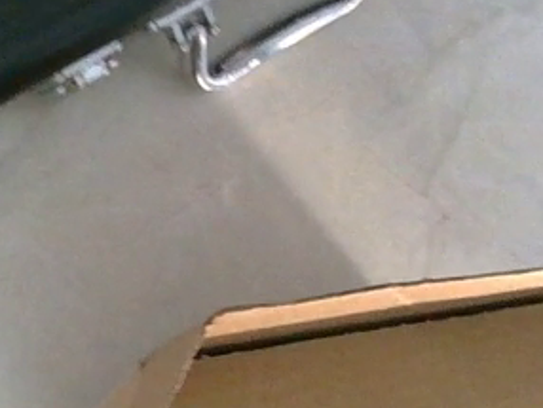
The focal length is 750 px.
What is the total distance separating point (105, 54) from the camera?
0.238 meters

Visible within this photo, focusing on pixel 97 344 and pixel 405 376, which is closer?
pixel 405 376

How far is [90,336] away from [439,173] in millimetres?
188

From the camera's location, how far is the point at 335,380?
194mm

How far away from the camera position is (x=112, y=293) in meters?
0.294

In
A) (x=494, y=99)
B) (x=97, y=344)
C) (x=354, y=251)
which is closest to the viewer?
(x=97, y=344)

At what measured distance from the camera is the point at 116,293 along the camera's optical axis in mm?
295

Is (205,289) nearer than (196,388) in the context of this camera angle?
No

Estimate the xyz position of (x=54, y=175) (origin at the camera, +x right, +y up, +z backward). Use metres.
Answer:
(-0.084, 0.011, -0.281)

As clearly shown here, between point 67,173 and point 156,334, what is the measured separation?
76 mm

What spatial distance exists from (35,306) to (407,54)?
0.685 ft

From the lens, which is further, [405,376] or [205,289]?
[205,289]

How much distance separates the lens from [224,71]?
1.008ft

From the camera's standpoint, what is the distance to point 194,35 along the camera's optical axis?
10.93 inches

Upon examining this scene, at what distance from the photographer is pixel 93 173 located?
28.9cm

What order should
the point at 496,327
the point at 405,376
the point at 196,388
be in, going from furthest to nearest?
1. the point at 496,327
2. the point at 405,376
3. the point at 196,388

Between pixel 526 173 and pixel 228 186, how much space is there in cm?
17.2

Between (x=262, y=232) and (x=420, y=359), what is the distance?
131mm

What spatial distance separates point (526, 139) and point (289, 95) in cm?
14.4

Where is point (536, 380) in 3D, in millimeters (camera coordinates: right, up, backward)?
(74, -49, -222)

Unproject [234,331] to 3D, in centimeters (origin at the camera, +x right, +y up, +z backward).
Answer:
(-0.9, -2.9, -17.2)

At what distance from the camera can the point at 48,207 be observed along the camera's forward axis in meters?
0.280

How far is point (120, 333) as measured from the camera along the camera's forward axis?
0.296 meters
